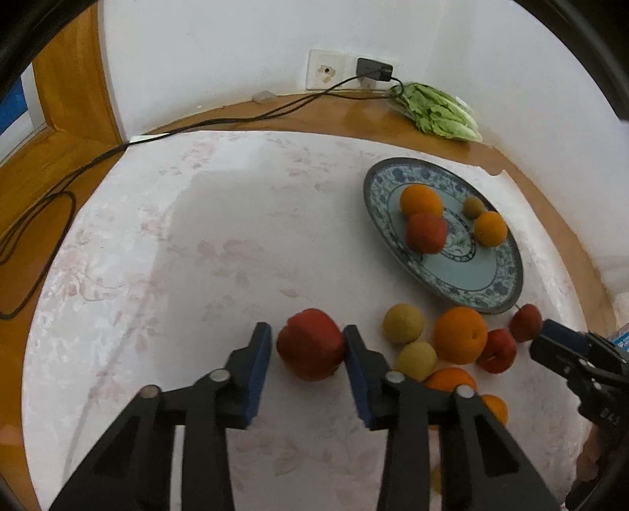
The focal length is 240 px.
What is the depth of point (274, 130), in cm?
26.9
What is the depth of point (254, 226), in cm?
16.8
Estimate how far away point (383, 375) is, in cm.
7.7
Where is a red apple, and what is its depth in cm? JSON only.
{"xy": [499, 353], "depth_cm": 10.9}
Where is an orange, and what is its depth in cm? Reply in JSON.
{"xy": [459, 334], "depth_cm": 10.9}
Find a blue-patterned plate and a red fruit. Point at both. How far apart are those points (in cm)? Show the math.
Blue-patterned plate: pixel (483, 279), depth ≈ 16.2 cm
Red fruit: pixel (311, 343), depth ≈ 9.9 cm
Gap across the image ≈ 15.0 cm
Depth gap = 16.2 - 9.9 = 6.3 cm
Total distance = √(gap across the image² + depth gap²) = √(15.0² + 6.3²) = 16.3 cm
